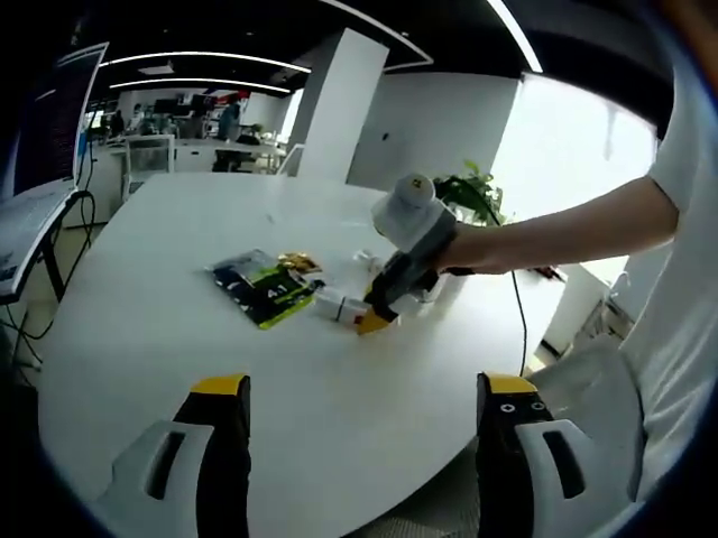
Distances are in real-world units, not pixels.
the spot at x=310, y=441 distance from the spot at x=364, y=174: 152 in
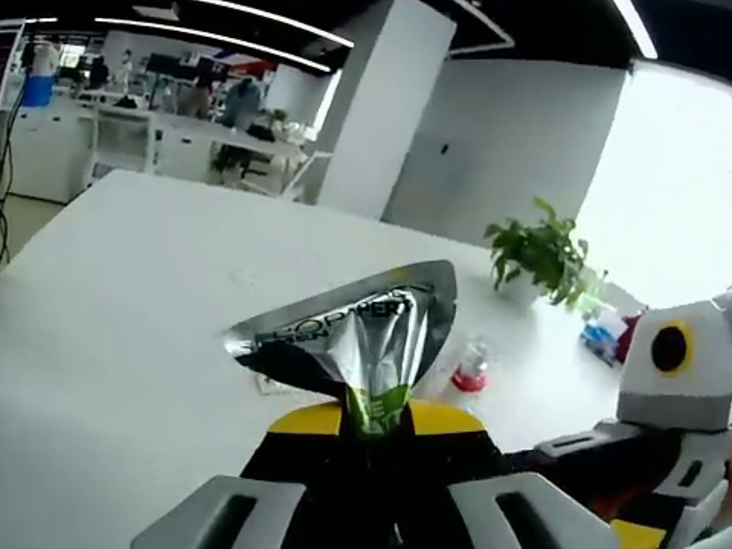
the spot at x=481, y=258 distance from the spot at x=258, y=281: 44 in
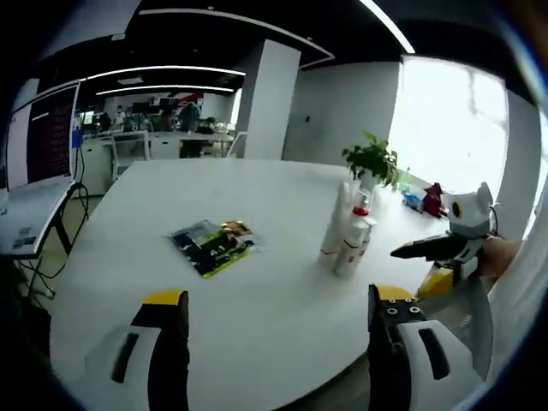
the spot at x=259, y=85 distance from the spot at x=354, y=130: 66 in
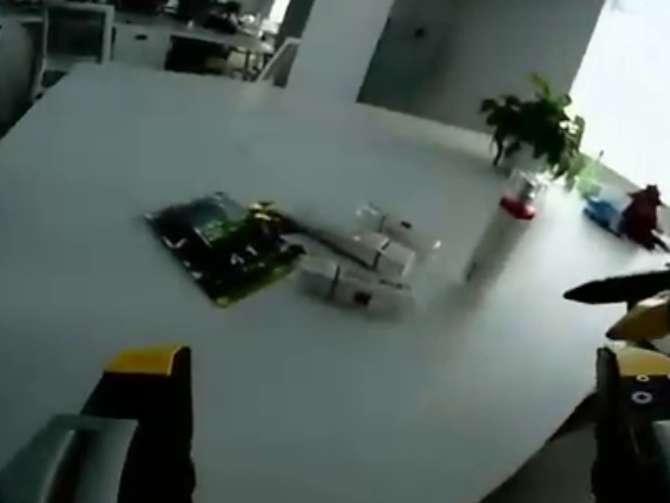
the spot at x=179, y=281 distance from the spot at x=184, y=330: 2 in
